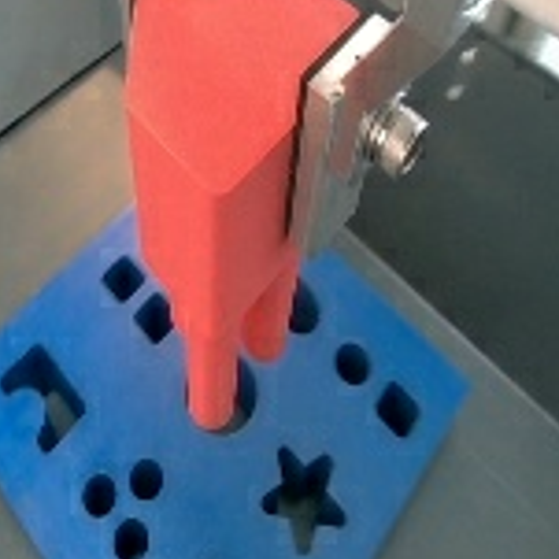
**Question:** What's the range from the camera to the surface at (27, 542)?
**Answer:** 34.4 cm

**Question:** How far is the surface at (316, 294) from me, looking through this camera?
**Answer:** 38.7 cm

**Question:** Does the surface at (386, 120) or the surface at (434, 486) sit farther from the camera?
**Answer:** the surface at (434, 486)

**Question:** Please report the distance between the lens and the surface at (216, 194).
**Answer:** 10.5 cm

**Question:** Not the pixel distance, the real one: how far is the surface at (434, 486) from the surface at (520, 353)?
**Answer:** 9.5 cm

